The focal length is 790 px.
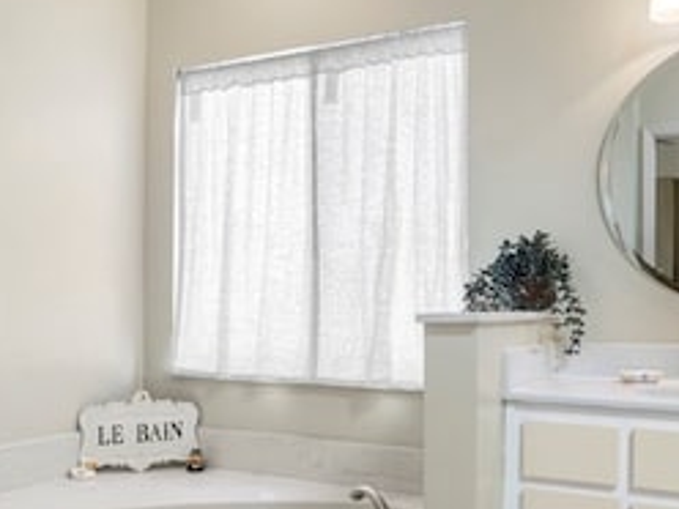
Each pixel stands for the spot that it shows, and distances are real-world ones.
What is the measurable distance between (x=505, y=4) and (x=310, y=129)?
795 mm

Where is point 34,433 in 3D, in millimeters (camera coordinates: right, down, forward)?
(-1093, 644, 2742)

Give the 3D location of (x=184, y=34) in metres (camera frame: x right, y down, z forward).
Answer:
(-0.62, -0.87, 3.20)

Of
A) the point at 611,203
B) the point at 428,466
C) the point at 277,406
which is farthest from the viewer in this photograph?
the point at 277,406

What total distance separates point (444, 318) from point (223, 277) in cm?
139

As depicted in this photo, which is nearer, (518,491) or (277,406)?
(518,491)

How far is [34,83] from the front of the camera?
2.79 metres

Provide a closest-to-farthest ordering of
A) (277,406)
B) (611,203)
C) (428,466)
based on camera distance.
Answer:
1. (428,466)
2. (611,203)
3. (277,406)

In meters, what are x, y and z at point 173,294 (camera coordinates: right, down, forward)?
(-0.68, 0.17, 3.17)

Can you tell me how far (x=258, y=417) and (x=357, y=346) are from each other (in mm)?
503

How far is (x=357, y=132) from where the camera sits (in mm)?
2855

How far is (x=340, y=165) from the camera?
113 inches

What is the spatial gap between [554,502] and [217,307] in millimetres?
1577

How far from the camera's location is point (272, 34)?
9.87 feet

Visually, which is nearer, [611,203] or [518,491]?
[518,491]

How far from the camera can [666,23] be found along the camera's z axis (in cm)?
239

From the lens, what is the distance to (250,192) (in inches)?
119

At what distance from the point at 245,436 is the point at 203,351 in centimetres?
38

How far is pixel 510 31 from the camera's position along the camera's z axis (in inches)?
103

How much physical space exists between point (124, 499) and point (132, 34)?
5.99ft

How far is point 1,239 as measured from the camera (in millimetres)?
2662

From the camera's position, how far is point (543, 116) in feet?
8.40

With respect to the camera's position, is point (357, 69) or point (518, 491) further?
point (357, 69)
